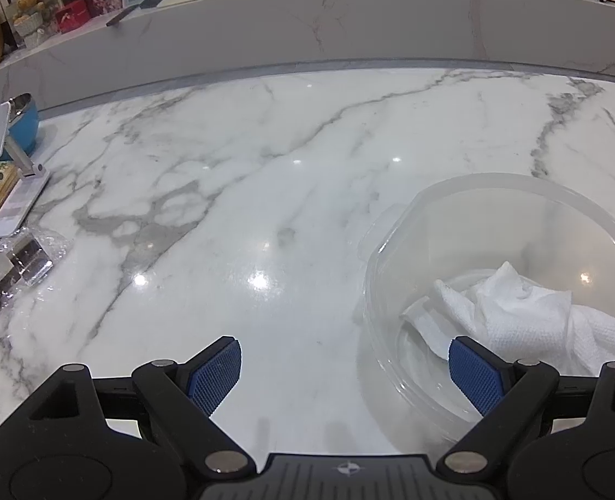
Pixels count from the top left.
1. Identify the one closer to the camera: the spot at (356, 424) or the spot at (426, 94).
the spot at (356, 424)
2. Find the depth of the spot at (12, 230).
approximately 37.5 centimeters
3. Please identify which of the spot at (400, 142) and the spot at (319, 380) is nearest the camera.
the spot at (319, 380)
